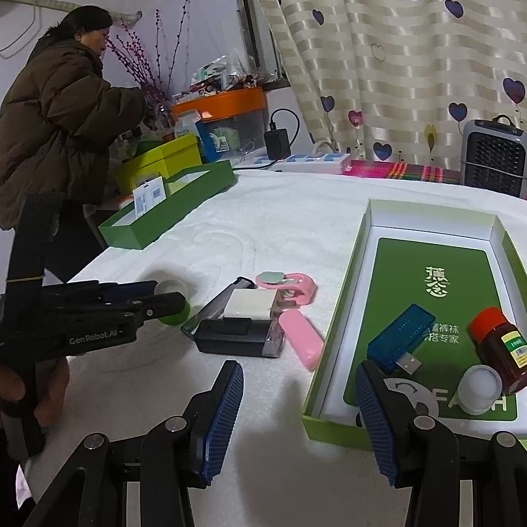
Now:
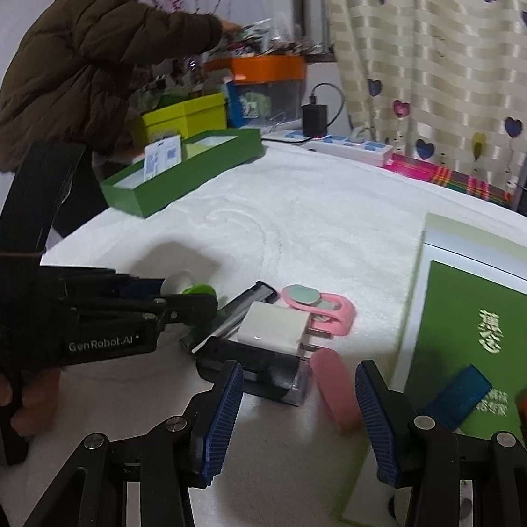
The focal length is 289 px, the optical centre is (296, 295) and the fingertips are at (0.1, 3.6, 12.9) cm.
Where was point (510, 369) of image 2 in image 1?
[459, 307]
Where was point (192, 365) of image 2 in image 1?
[193, 344]
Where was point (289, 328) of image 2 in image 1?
[262, 303]
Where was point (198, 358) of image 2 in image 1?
[196, 336]
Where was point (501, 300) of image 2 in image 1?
[448, 257]
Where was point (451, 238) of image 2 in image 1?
[395, 217]
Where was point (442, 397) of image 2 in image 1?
[388, 330]
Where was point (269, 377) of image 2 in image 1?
[249, 337]
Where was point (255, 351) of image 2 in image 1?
[237, 321]
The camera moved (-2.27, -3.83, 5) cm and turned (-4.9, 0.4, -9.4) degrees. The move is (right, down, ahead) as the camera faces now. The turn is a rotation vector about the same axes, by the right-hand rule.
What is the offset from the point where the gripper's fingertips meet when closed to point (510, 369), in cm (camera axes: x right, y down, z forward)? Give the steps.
Same point in image 1: (459, 307)
Lens distortion: too large to triangulate
Depth by eye ≈ 15.6 cm
Right of the camera ≈ 15.0 cm
Down from the camera ≈ 5.2 cm
From the fingertips = (right, down, depth) − fingertips = (15.0, 5.2, 15.6) − (0.1, 3.6, 12.9) = (14.9, 1.6, 2.7) cm
Is that point where the fingertips would close? no
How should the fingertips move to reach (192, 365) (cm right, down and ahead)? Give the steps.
Same point in image 1: (193, 344)
Lens distortion: small
With the camera's turn undone = (193, 344) rotated by (4.9, -0.4, 9.4) degrees = (187, 302)
Disparity in y = 302 − 365 = -63 px
Pixels from centre = 302 − 295 = 7 px
Depth = (focal length × move down − pixels from centre × move ahead) ÷ disparity = (289 × (-3.83) − 7 × 5) ÷ (-63) = (-1106.87 − 35) ÷ (-63) = -1141.87 ÷ (-63) = 18.1 cm
Right of the camera ≈ -7.0 cm
Down from the camera ≈ 4.7 cm
From the fingertips = (right, down, depth) − fingertips = (-7.0, 4.7, 18.1) − (0.1, 3.6, 12.9) = (-7.1, 1.1, 5.2) cm
Is that point where the fingertips would close? no
